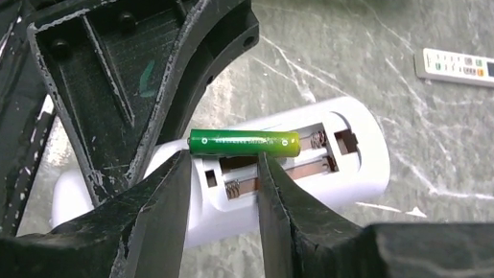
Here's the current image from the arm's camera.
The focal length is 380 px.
- If this image were rotated 180 degrees, on which side of the remote at column 344, row 167 would the green battery at column 244, row 142 be, left or right?
= right
- Which direction, right or left, is a sideways-moving arm going if it passes over the remote at column 344, row 167 before the green battery at column 244, row 142?
= left
